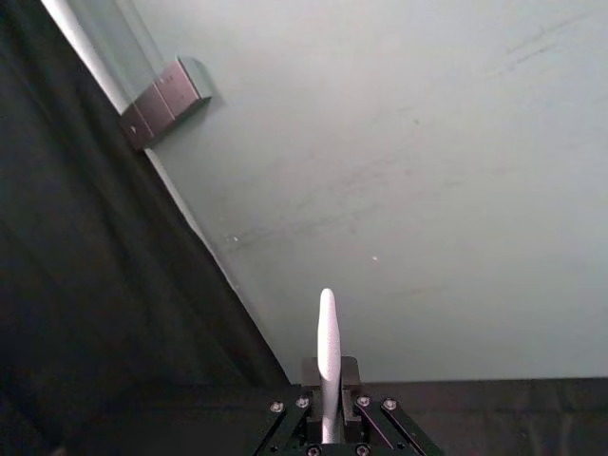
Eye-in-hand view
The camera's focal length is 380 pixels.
please estimate depth for the point at x=360, y=231
(Unit: meters) Digits only.
0.728

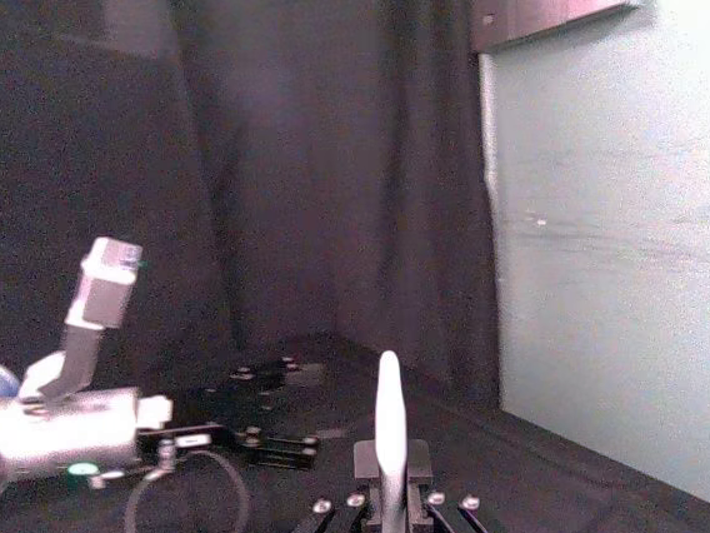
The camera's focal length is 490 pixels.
please estimate depth for the point at x=548, y=197
(Unit: meters) Digits only.
0.806

